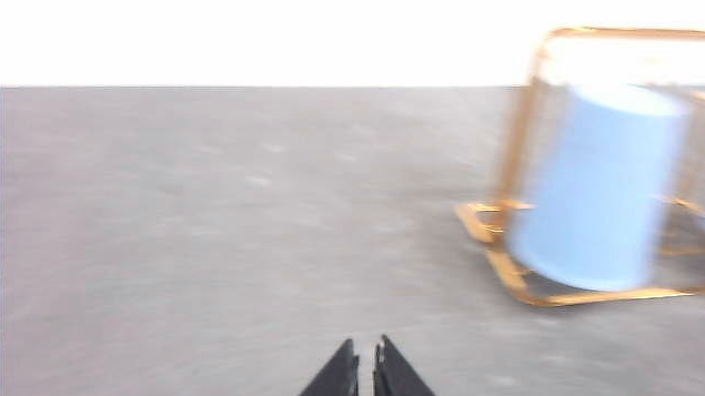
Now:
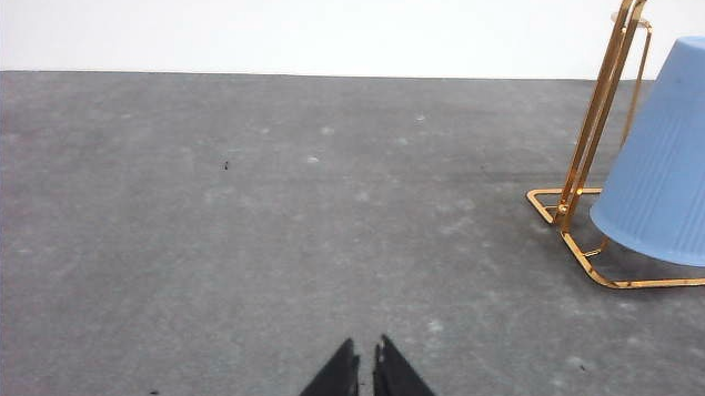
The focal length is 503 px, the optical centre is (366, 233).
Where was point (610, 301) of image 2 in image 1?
[535, 319]
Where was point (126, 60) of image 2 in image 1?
[68, 74]
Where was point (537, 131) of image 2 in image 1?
[477, 144]
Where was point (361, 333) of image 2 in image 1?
[311, 363]
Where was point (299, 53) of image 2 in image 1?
[246, 65]
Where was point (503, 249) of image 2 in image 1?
[442, 270]
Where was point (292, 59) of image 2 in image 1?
[240, 71]
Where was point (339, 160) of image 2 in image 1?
[288, 181]
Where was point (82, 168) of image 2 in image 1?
[30, 199]
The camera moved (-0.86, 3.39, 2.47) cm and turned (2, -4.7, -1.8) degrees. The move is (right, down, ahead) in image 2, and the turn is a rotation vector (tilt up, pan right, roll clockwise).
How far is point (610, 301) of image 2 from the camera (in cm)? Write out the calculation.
In image 1: (535, 319)
Lens distortion: small
Corrected for the turn = (535, 319) rotated by (-2, 4.7, 1.8) degrees = (580, 346)
Shift in y = 346 - 301 = 45 px
Pixels from centre = 346 - 233 = 113 px
Depth = (focal length * move down - pixels from centre * move ahead) / shift = (503 * 3.39 - 113 * 2.47) / 45 = (1705.17 - 279.11) / 45 = 1426.06 / 45 = 31.7 cm
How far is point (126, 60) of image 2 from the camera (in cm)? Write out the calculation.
In image 1: (68, 74)
Lens distortion: small
Corrected for the turn = (68, 74) rotated by (-2, 4.7, 1.8) degrees = (128, 91)
Shift in y = 91 - 60 = 31 px
Pixels from centre = 91 - 233 = -142 px
Depth = (focal length * move down - pixels from centre * move ahead) / shift = (503 * 3.39 - (-142) * 2.47) / 31 = (1705.17 - (-350.74)) / 31 = 2055.91 / 31 = 66.3 cm
